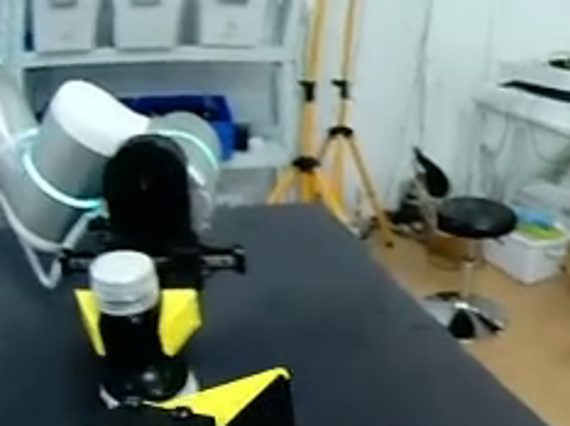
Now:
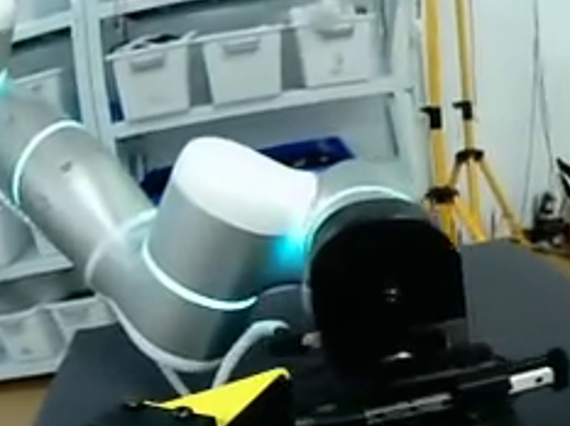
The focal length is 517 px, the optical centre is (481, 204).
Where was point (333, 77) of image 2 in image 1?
[225, 39]
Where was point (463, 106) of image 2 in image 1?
[341, 85]
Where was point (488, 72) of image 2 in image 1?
[369, 56]
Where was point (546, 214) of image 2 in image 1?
[411, 199]
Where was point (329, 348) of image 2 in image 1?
[105, 219]
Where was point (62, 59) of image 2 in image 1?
out of view
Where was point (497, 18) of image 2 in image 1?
[393, 7]
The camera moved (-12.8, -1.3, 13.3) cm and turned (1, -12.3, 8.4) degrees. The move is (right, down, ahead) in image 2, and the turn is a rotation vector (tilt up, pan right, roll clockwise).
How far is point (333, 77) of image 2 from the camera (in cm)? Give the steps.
Same point in image 1: (225, 39)
Lens distortion: too large to triangulate
Depth by eye ≈ 165.0 cm
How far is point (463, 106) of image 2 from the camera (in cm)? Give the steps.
Same point in image 1: (341, 85)
Lens distortion: too large to triangulate
Depth by eye ≈ 201.4 cm
